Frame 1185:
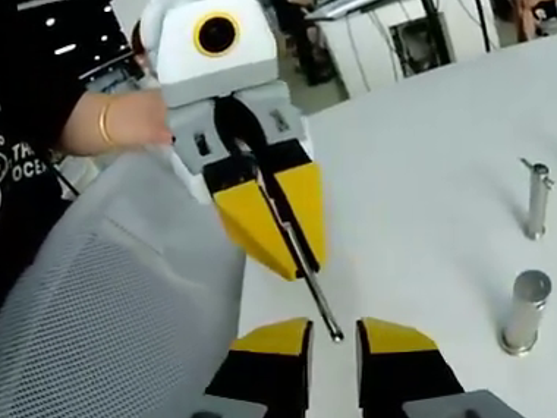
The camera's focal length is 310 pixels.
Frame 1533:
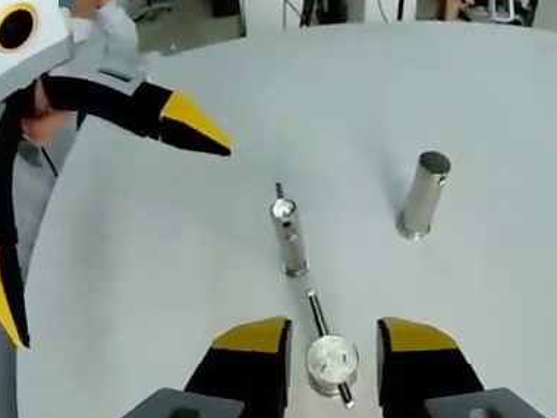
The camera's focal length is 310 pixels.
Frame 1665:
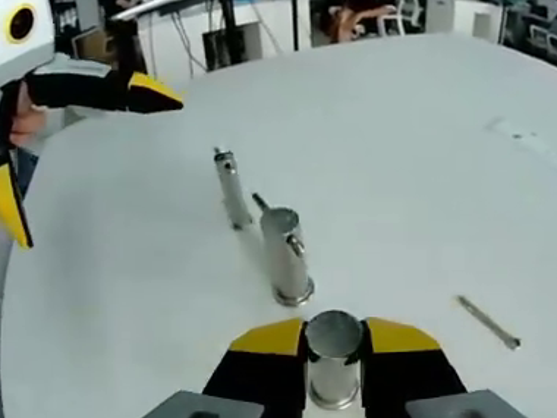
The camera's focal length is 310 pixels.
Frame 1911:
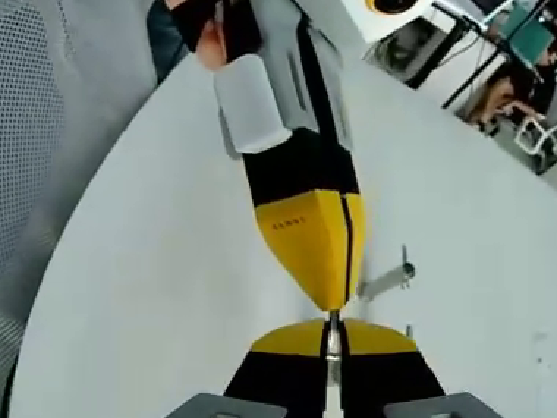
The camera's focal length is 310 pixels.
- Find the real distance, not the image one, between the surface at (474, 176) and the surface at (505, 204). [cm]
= 9
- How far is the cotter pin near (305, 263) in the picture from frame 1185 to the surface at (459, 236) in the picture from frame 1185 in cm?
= 16
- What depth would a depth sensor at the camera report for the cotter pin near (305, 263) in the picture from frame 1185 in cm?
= 12
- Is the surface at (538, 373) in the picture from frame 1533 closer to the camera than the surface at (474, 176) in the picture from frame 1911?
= yes
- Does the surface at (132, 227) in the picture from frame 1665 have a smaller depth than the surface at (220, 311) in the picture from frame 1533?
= no
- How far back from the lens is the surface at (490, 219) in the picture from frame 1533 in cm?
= 20
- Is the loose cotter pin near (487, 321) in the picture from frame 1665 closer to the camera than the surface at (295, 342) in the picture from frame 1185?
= no
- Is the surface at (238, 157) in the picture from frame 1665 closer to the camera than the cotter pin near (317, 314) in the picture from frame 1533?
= no
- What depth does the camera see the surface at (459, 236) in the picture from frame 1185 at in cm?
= 22
